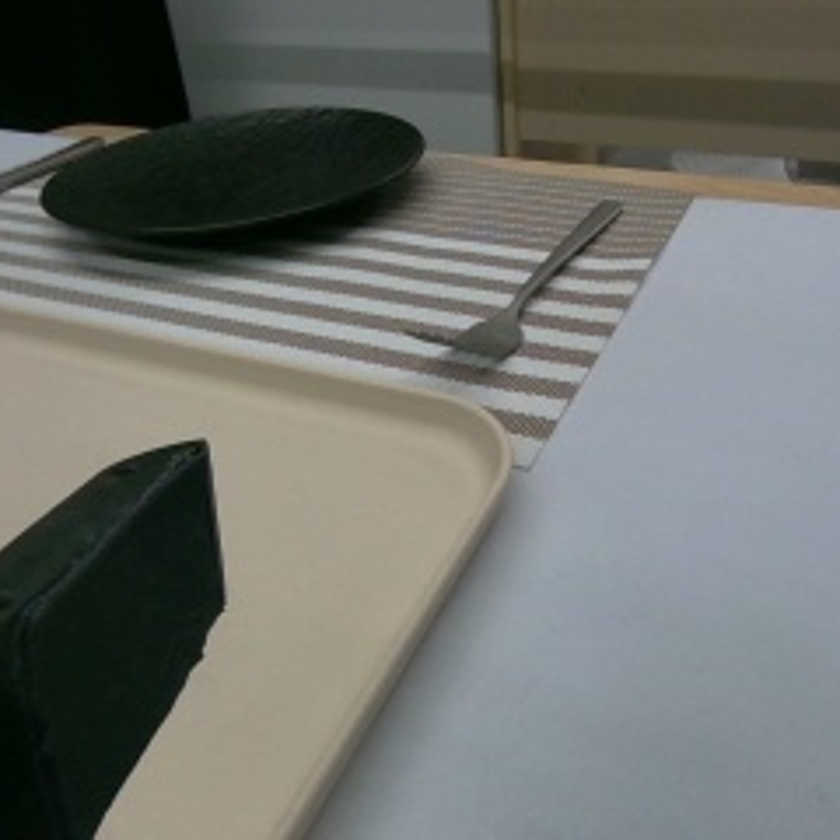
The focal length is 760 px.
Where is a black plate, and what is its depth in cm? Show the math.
Position in the image: (211, 176)
Edges: (43, 205), (420, 142)
Apparent span = √((420 − 43)² + (205 − 142)²) = 382 px
True span ≈ 20.1 cm
Distance from the camera = focal length × true span ÷ apparent span = 760 × 20.1 ÷ 382 = 40.0 cm
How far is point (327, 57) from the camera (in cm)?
154.3
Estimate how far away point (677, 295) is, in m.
0.315
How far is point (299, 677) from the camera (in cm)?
17.2
